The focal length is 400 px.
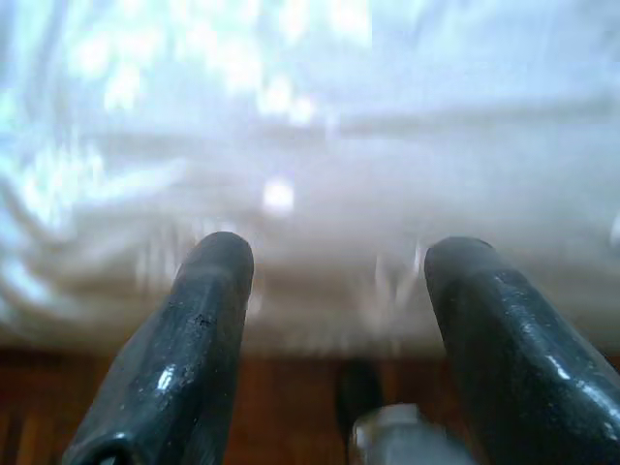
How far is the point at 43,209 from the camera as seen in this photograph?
262 millimetres

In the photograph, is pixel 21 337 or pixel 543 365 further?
pixel 21 337

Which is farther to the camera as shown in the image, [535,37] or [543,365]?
[535,37]

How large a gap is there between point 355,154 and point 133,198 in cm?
15.0

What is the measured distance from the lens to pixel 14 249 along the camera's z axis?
0.261 meters

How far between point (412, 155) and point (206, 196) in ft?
0.453

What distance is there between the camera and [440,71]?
10.64 inches

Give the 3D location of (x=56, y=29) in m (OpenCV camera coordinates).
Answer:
(-0.187, -0.152, 0.288)

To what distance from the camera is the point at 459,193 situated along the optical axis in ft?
0.820

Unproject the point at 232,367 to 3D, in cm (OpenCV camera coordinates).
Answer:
(-1.5, 2.7, 7.7)

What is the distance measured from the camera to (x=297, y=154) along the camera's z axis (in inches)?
10.20

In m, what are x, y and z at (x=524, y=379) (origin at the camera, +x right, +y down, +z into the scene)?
(0.034, 0.023, 0.060)

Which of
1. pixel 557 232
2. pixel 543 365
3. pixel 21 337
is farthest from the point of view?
pixel 21 337

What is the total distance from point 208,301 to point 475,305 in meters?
0.050

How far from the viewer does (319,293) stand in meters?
0.260

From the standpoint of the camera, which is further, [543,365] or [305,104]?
[305,104]

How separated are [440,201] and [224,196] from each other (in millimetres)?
140

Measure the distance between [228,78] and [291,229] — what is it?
0.118m

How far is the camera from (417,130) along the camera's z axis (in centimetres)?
26.0

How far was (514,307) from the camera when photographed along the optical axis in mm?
65

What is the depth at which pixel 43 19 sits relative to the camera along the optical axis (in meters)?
0.290

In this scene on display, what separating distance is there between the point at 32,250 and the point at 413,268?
253 millimetres

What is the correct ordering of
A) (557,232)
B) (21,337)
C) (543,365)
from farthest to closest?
(21,337) > (557,232) > (543,365)
